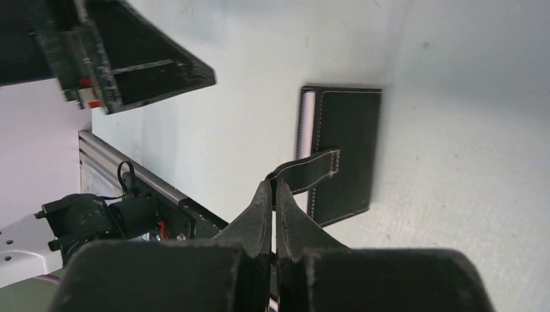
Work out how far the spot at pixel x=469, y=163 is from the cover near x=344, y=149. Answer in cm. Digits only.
9.3
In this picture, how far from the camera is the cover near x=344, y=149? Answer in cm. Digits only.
21.4
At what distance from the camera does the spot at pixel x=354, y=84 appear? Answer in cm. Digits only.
24.7
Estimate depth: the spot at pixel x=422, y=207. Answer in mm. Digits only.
230
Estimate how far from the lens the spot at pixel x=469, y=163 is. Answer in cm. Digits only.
20.6
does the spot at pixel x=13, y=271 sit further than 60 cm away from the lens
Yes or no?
no
